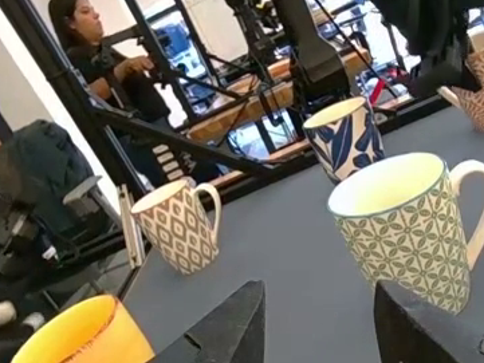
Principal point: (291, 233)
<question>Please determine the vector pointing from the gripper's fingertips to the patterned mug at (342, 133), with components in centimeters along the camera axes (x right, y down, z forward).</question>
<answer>5.4, -13.7, 40.6</answer>
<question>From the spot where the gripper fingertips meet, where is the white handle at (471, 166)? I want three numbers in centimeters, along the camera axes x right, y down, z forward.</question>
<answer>11.2, -6.3, 18.2</answer>
